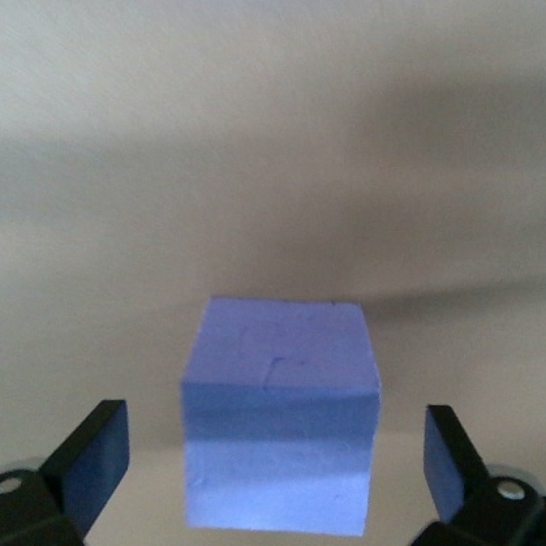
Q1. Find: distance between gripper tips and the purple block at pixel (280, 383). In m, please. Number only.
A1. 0.028

